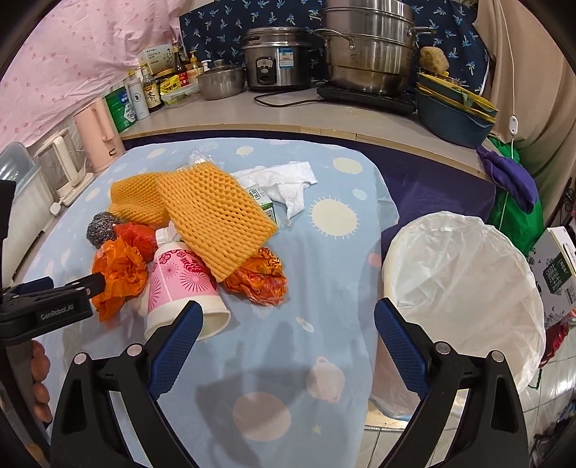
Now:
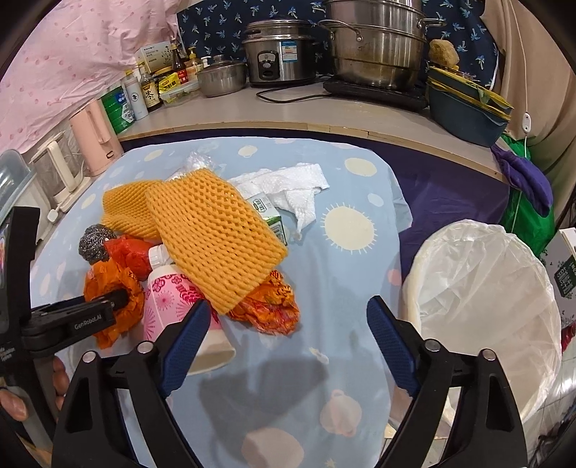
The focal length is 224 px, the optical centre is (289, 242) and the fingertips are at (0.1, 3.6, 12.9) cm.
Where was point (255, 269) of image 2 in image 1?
[249, 241]
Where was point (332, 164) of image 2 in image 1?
[321, 163]
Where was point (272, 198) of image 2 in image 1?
[266, 190]
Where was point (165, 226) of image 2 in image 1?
[174, 207]
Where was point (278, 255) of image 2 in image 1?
[269, 229]
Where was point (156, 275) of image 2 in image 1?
[163, 250]
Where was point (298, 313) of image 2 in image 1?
[285, 281]
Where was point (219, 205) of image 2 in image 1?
[220, 191]
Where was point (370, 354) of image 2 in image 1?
[352, 327]
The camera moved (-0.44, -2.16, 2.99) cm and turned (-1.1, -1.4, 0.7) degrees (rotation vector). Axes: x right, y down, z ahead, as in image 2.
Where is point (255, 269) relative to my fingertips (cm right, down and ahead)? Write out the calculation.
In image 1: (249, 241)
Lens distortion: small
With the camera's turn undone = (249, 241) rotated by (1.1, 1.4, -0.7) degrees = (255, 237)
Disparity in y = 237 - 269 = -32 px
Pixels from centre = 237 - 242 = -5 px
Depth = (focal length × move down - pixels from centre × move ahead) / disparity = (224 × (-2.16) - (-5) × 2.99) / (-32) = (-483.84 - (-14.95)) / (-32) = -468.89 / (-32) = 14.7 cm
Right of the camera = (x - centre x) × depth / focal length = (255 - 289) × 14.7 / 224 = -2.2 cm
Down from the camera = (y - centre y) × depth / focal length = (269 - 242) × 14.7 / 224 = 1.8 cm
Offset = (right, down, depth) - fingertips = (-2.2, 1.8, 14.7) - (0.1, 3.6, 12.9) = (-2.3, -1.8, 1.8) cm
Between the fingers? no
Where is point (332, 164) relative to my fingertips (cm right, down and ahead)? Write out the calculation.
In image 1: (321, 163)
Lens distortion: small
With the camera's turn undone = (321, 163) rotated by (1.1, 1.4, -0.7) degrees = (326, 157)
Disparity in y = 157 - 164 = -7 px, too small to triangulate
Depth ≈ 32.8 cm
Right of the camera ≈ 6.7 cm
Down from the camera ≈ -12.1 cm
Offset = (right, down, depth) - fingertips = (6.7, -12.1, 32.8) - (0.1, 3.6, 12.9) = (6.6, -15.7, 19.9) cm
Between the fingers? no
